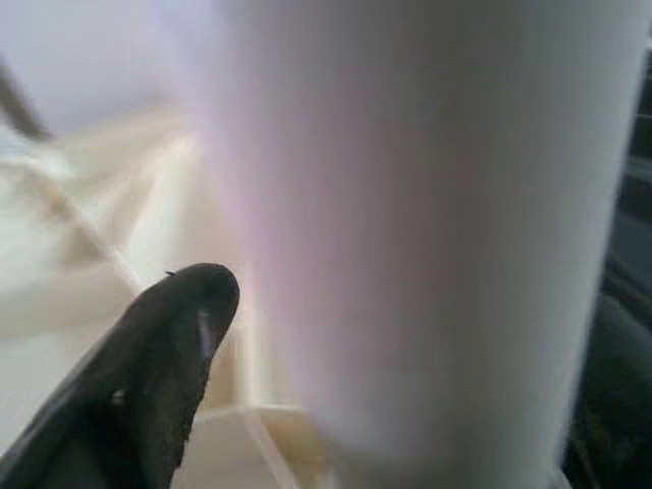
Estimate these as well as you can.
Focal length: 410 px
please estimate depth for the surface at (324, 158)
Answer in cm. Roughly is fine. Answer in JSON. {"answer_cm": 4}
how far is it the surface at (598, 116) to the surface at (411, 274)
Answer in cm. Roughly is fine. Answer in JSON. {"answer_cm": 2}
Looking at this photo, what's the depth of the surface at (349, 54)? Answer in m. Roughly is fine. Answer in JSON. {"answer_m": 0.03}
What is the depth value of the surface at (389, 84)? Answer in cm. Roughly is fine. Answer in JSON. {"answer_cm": 3}
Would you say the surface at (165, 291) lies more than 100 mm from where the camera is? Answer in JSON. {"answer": false}
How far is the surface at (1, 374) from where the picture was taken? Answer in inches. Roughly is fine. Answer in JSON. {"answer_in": 7}
